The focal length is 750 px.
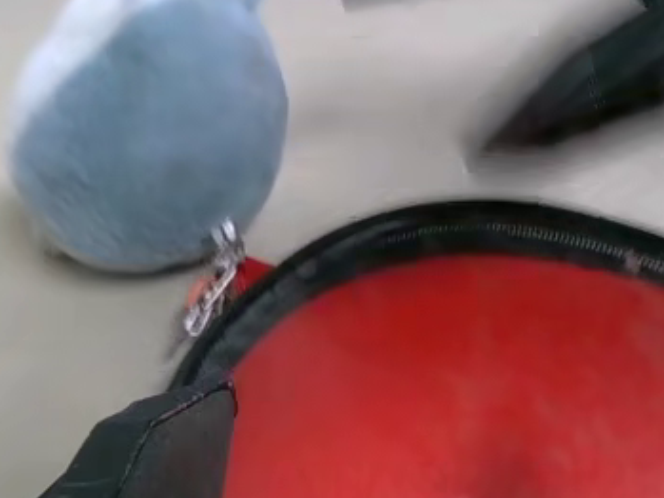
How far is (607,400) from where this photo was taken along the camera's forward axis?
0.605ft

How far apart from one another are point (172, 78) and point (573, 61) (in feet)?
0.34

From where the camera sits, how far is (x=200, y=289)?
214 millimetres

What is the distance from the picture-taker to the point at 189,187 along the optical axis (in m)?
0.21

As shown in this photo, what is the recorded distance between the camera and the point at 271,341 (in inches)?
7.28

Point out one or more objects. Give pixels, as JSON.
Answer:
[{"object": "short chain", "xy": [212, 289]}]

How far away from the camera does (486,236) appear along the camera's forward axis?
0.21m

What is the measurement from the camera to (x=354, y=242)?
0.20m

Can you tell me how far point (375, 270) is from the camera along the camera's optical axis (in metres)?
0.20

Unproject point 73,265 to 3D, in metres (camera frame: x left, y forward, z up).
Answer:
(0.074, 0.227, -0.005)

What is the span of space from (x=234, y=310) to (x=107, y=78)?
6.5cm

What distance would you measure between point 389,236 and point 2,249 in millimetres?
114

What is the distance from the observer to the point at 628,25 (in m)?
0.14

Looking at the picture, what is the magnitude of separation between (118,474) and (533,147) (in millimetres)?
100

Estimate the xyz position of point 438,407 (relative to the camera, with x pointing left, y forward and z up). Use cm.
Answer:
(-2.6, 17.9, -3.9)
